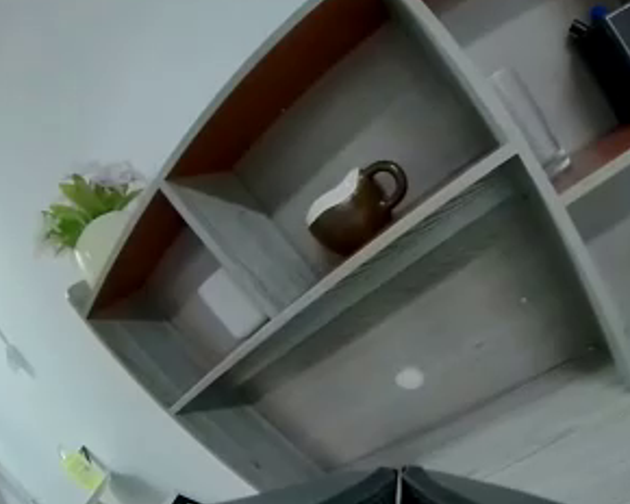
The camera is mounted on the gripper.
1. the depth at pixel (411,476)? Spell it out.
Eight centimetres.
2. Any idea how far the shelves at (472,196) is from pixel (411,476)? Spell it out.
Thirty-six centimetres.
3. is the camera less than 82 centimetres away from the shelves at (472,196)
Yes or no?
Yes.
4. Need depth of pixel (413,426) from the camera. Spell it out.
Fifty-two centimetres.
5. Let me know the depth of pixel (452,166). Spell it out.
Thirty-nine centimetres.
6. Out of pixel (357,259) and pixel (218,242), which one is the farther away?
Pixel (218,242).
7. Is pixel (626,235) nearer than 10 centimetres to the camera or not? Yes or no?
No.
